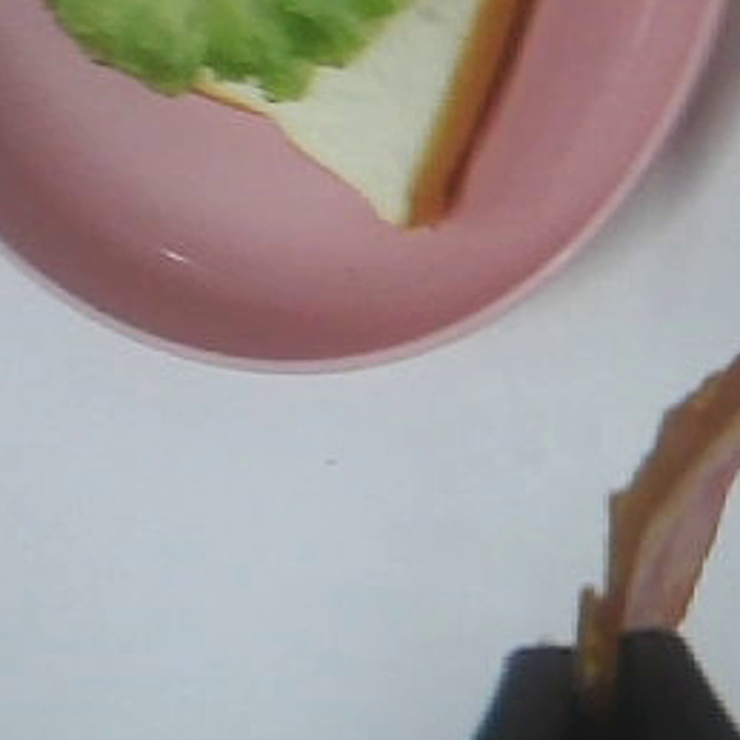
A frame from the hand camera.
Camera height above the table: 0.297 m
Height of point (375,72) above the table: 0.026 m
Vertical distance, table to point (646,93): 0.023 m
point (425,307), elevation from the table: 0.021 m
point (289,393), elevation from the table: 0.000 m
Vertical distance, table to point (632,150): 0.030 m
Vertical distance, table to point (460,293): 0.022 m
